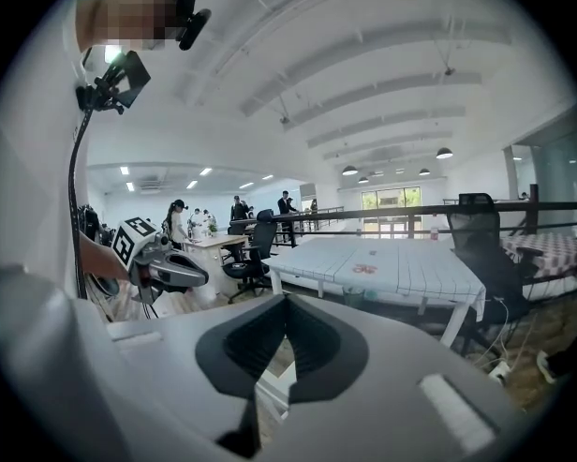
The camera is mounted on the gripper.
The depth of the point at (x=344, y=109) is 301 cm.
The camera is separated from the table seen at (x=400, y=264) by 65 cm.
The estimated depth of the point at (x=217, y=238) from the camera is 248 cm.
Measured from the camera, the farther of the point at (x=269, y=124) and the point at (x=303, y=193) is the point at (x=303, y=193).
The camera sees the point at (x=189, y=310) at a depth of 151 cm.
